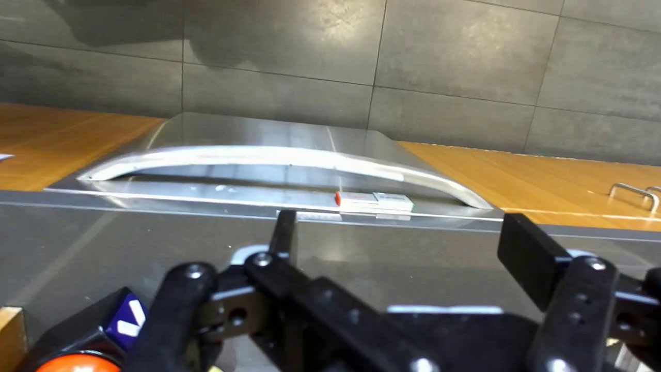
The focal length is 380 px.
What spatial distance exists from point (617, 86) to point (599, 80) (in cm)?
8.6

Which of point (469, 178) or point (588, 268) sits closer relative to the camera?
point (588, 268)

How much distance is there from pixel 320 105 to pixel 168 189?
2.877 feet

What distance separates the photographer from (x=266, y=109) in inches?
49.55

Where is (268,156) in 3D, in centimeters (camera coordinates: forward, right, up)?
(49.4, -8.1, 4.0)

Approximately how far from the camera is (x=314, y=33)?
3.965ft

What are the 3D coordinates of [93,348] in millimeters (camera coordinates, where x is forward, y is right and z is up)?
(355, -223, -151)

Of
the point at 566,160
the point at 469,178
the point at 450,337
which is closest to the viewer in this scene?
the point at 450,337

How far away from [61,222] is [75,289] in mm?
77

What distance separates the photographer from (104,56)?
1.138m

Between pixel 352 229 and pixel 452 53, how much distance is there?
1.077 meters

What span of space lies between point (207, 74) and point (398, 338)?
1.254 meters

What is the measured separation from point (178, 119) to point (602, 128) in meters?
1.566

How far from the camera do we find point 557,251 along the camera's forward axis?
127mm

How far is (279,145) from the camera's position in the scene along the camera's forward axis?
809 mm

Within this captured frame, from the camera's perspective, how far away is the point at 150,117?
3.972 feet

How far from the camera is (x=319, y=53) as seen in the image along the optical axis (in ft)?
4.038

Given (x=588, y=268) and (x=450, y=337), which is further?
(x=588, y=268)

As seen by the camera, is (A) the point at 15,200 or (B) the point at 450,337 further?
(A) the point at 15,200

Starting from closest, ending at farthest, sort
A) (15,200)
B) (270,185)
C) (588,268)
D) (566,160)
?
(588,268) < (15,200) < (270,185) < (566,160)

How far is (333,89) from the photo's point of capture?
1273 mm

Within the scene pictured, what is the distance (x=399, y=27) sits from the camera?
4.094ft

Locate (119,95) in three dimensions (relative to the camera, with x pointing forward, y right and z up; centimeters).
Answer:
(117.9, -65.9, 28.4)
